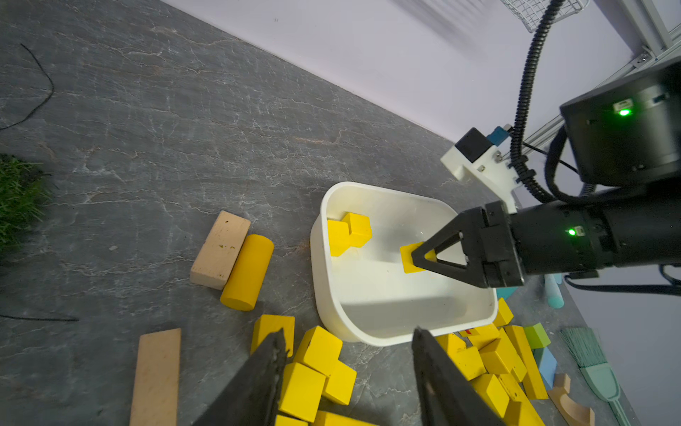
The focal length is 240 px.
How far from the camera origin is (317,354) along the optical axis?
20.7 centimetres

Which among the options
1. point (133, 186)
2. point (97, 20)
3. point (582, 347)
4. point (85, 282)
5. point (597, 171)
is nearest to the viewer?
point (597, 171)

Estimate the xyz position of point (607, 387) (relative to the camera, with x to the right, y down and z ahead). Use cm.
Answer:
(49.1, 31.1, 44.4)

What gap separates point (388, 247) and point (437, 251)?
10.7 centimetres

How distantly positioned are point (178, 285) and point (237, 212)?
0.287 ft

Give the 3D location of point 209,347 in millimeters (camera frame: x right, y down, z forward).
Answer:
(-111, 107, 198)

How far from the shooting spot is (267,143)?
1.112 feet

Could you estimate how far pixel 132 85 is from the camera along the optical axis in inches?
11.06

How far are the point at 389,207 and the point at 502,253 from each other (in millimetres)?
160

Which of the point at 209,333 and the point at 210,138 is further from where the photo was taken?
the point at 210,138

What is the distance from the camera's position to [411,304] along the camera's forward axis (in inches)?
12.72

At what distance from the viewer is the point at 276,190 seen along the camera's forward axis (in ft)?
1.01

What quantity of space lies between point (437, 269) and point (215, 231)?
0.21 meters

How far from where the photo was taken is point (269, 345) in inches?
3.26

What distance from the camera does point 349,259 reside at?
307mm

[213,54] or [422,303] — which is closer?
[422,303]

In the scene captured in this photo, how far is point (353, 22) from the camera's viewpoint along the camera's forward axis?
0.46 meters

